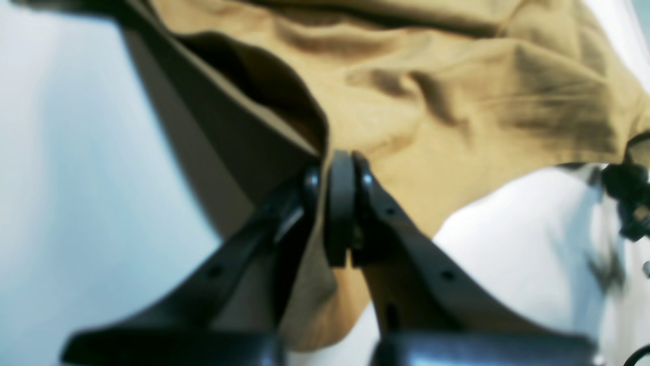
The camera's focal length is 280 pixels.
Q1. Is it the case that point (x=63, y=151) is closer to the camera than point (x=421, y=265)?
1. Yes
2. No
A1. 2

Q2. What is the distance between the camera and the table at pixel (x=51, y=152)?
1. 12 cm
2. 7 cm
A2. 1

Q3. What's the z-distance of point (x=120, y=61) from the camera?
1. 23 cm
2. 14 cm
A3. 2

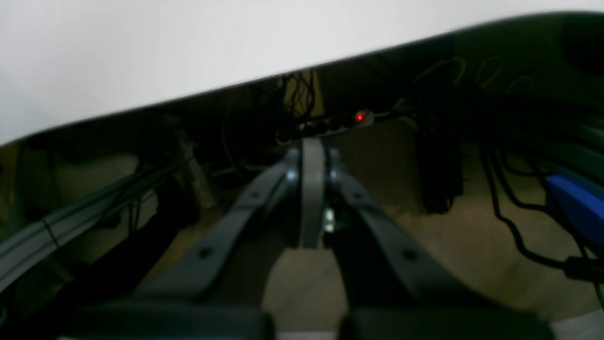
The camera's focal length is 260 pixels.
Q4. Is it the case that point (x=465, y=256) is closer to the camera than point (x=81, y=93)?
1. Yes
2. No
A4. 2

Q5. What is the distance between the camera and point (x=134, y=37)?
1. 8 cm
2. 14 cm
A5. 2

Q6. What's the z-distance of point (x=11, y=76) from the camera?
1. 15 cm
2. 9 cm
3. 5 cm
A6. 1

